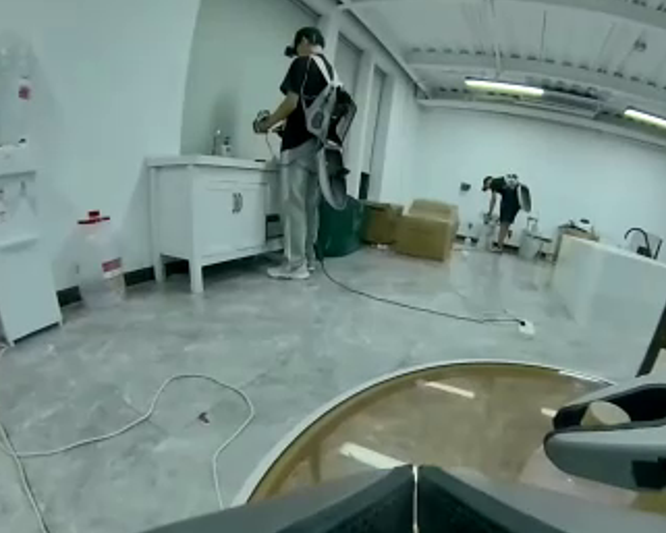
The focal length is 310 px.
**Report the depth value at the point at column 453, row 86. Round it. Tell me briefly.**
5.3 m or so.

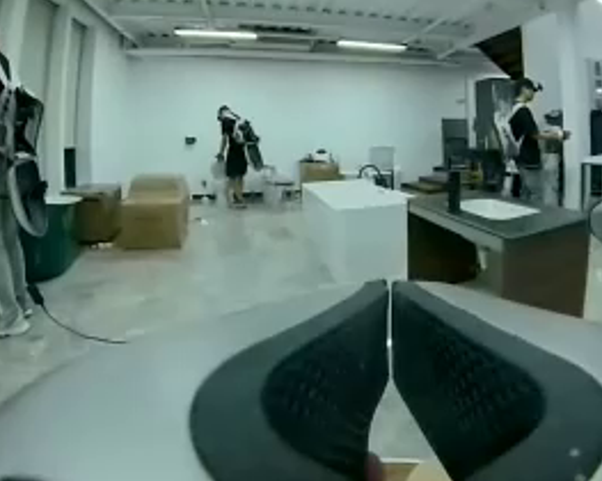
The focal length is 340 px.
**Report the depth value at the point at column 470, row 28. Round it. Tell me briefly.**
4.0 m or so.

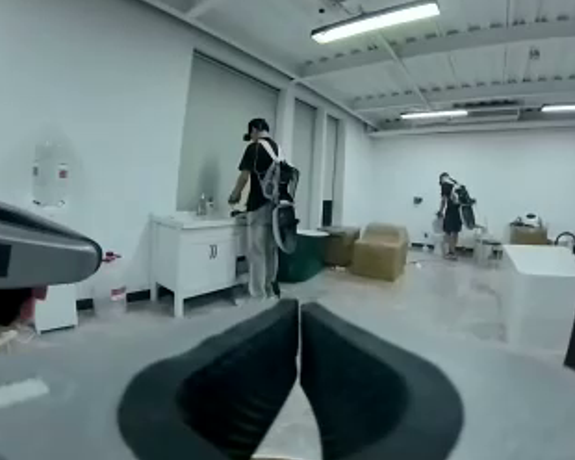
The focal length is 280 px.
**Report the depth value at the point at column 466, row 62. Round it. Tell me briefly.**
3.0 m or so.

